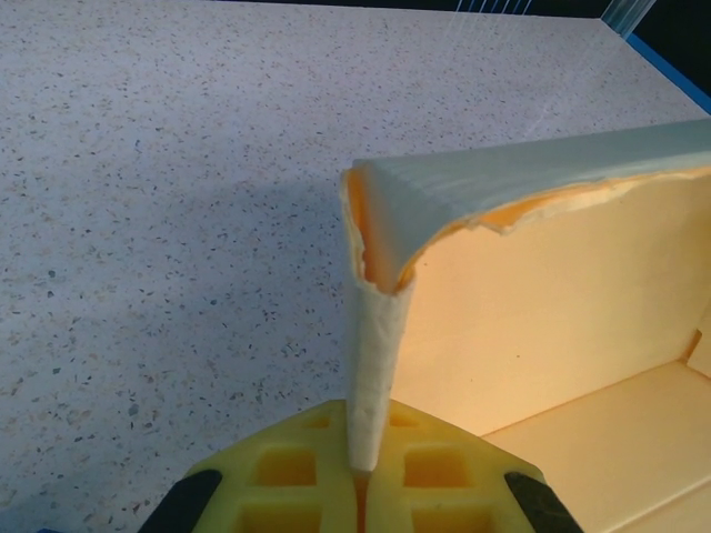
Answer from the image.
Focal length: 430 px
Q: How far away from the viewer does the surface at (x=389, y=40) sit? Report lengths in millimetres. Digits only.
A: 426
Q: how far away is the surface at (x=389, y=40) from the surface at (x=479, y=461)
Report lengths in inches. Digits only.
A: 17.3
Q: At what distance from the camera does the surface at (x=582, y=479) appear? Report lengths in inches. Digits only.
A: 5.5
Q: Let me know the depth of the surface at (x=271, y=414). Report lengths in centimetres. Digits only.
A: 20.3
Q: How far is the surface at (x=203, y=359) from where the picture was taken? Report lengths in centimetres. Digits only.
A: 21.0
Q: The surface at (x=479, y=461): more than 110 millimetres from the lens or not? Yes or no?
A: No
